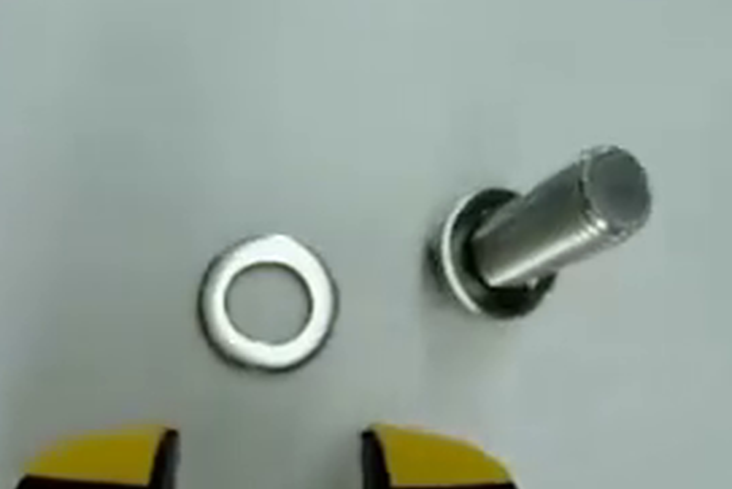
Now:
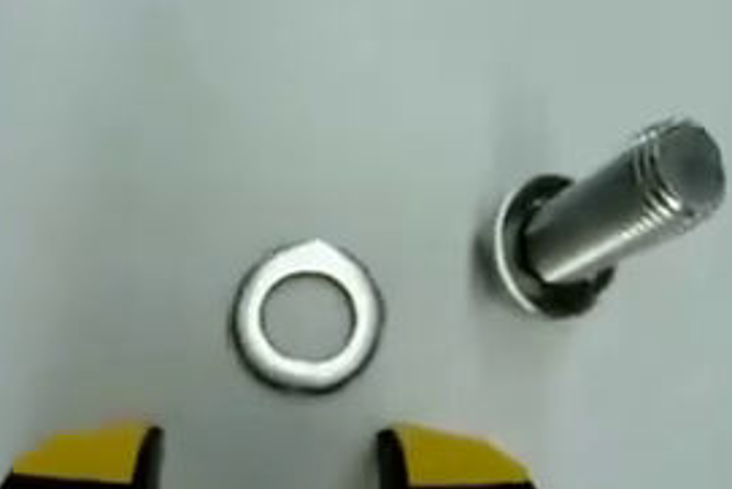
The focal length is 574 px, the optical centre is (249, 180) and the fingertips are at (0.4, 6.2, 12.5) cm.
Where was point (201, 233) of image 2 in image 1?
[173, 222]
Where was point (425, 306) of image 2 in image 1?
[375, 298]
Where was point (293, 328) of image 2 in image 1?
[254, 312]
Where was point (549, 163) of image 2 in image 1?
[498, 176]
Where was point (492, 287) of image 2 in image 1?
[440, 287]
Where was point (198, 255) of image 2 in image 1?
[169, 242]
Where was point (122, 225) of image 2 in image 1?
[100, 212]
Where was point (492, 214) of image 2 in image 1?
[442, 221]
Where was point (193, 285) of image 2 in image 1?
[161, 271]
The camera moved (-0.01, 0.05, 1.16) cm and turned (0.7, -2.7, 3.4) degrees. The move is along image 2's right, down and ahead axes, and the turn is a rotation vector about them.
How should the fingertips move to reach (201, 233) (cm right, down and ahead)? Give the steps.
Same point in image 1: (173, 222)
Lens distortion: small
Without the rotation = (173, 222) rotated by (-0.7, 2.7, -3.4) degrees = (203, 232)
Shift in x = 203 - 201 = 2 px, too small to triangulate
Depth by eye ≈ 14.0 cm
Right of the camera = (x - centre x) · depth / focal length = (201 - 249) · 14.0 / 574 = -1.2 cm
Down from the camera = (y - centre y) · depth / focal length = (233 - 180) · 14.0 / 574 = 1.3 cm
From the fingertips = (right, down, depth) - fingertips = (-1.2, 1.3, 14.0) - (0.4, 6.2, 12.5) = (-1.6, -4.9, 1.5) cm
Between the fingers? no
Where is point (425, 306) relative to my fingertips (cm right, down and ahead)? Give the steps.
Same point in image 1: (375, 298)
Lens distortion: too large to triangulate
Depth by eye ≈ 13.1 cm
Right of the camera ≈ 4.2 cm
Down from the camera ≈ 3.0 cm
From the fingertips = (right, down, depth) - fingertips = (4.2, 3.0, 13.1) - (0.4, 6.2, 12.5) = (3.8, -3.2, 0.6) cm
Between the fingers? no
